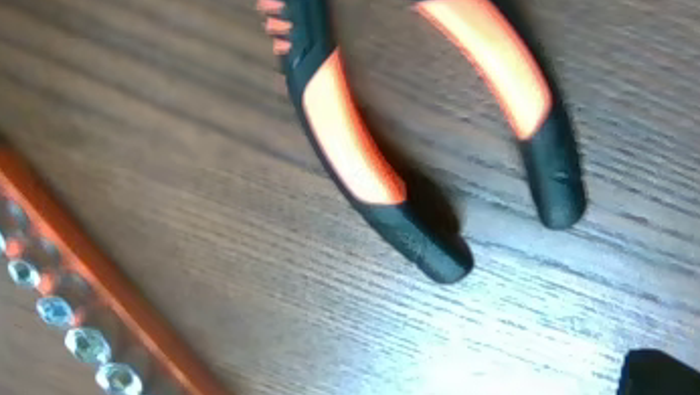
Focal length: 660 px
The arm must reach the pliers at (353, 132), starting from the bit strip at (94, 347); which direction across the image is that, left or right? right
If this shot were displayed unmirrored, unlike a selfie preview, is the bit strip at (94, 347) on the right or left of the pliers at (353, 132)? left
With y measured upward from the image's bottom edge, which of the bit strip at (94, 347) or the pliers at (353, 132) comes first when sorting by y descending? the pliers
